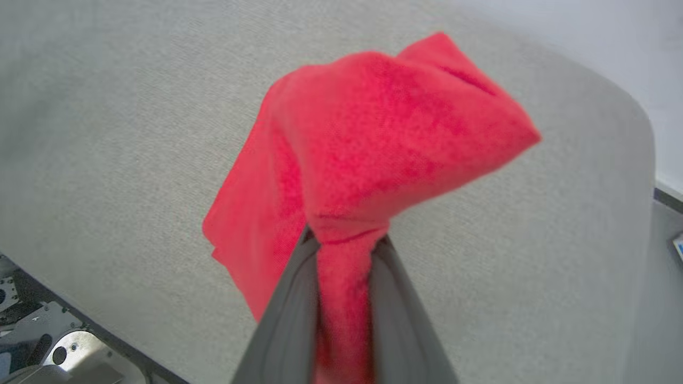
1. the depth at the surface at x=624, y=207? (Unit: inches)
10.0
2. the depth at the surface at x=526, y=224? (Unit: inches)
9.5
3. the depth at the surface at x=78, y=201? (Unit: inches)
9.3
